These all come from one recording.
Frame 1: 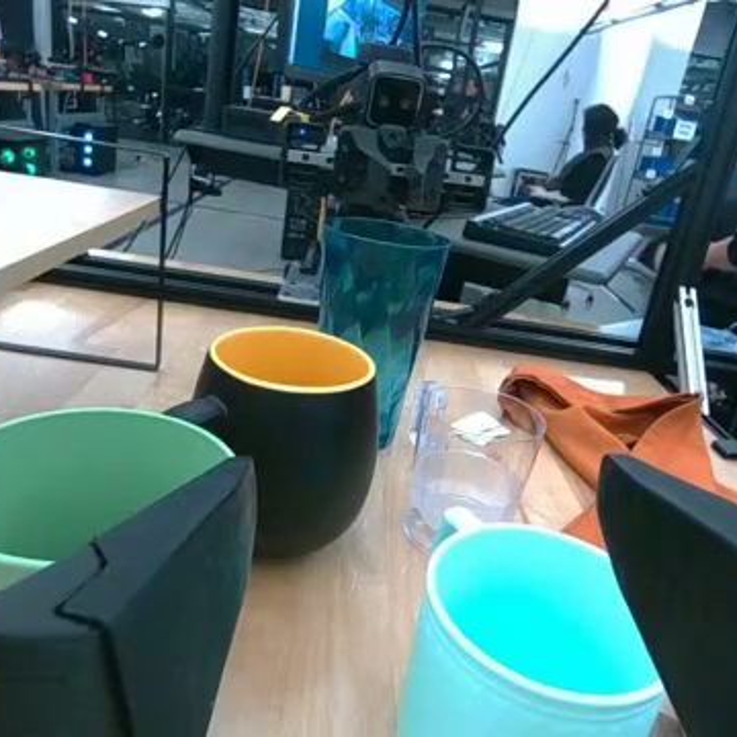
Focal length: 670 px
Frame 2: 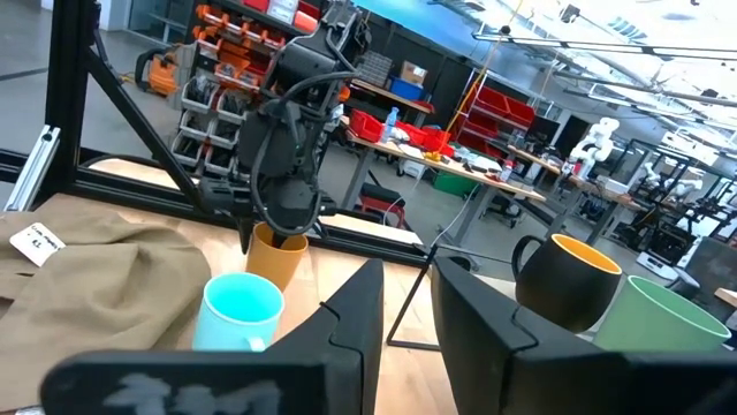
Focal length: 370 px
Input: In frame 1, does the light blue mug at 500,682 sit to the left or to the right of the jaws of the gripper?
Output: right
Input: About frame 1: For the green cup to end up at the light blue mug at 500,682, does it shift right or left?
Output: right
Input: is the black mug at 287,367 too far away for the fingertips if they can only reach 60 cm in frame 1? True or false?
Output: false
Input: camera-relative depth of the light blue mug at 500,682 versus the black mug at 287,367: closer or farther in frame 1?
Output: closer
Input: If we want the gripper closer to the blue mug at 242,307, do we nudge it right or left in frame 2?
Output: left
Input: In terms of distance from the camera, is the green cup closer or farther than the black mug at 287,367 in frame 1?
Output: closer
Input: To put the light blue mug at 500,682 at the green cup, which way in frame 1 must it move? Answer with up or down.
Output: up
